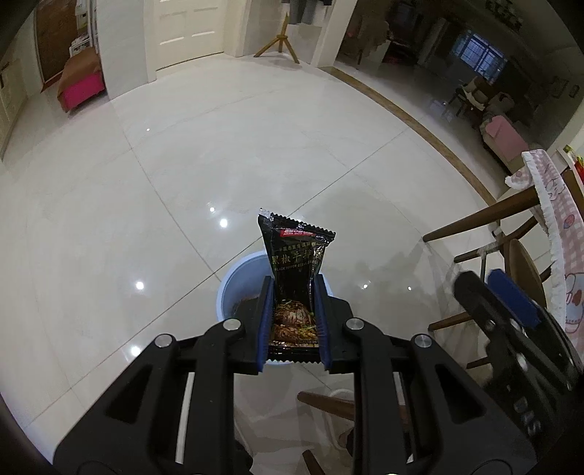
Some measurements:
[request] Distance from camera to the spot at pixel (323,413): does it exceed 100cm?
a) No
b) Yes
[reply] a
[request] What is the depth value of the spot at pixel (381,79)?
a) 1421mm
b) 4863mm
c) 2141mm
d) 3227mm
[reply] c
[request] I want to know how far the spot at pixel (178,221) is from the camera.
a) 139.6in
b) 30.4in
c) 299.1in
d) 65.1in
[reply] b
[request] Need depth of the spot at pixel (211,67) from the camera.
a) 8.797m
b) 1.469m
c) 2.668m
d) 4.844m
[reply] b
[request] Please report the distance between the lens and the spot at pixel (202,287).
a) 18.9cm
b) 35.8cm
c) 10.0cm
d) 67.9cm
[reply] d
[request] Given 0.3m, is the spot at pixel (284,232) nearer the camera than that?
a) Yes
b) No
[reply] a
